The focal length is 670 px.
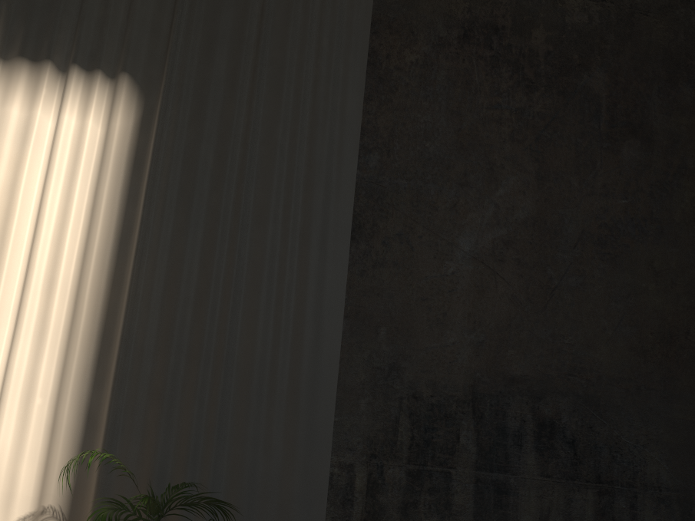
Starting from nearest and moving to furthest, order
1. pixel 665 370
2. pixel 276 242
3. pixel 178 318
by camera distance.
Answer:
1. pixel 178 318
2. pixel 276 242
3. pixel 665 370

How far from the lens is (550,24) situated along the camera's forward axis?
6.70m

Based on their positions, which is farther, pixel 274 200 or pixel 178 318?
pixel 274 200

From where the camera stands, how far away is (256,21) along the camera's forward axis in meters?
5.99

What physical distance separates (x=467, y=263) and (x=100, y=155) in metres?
3.06

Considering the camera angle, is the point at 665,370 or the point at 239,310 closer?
the point at 239,310

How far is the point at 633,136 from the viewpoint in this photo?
21.1 feet

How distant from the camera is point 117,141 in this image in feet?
17.6

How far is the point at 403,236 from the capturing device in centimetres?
570

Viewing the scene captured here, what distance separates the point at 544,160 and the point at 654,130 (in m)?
1.18

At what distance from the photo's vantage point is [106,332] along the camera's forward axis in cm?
488

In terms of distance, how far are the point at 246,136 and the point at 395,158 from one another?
4.20 feet

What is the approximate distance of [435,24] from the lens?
648cm

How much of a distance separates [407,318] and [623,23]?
371 centimetres

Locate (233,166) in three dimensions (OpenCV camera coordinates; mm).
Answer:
(-907, -737, 5482)

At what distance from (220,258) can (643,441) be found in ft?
12.2

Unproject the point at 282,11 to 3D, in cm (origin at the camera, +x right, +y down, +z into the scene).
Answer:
(-56, -209, 606)

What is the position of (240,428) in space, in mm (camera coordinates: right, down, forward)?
(-776, 1216, 4779)

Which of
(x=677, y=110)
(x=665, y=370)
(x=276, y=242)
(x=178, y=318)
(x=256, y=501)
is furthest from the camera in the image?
(x=677, y=110)

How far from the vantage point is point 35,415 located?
4.57 meters

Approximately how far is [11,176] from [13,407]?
1759 millimetres

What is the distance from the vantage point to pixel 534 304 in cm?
569

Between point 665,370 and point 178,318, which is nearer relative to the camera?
point 178,318
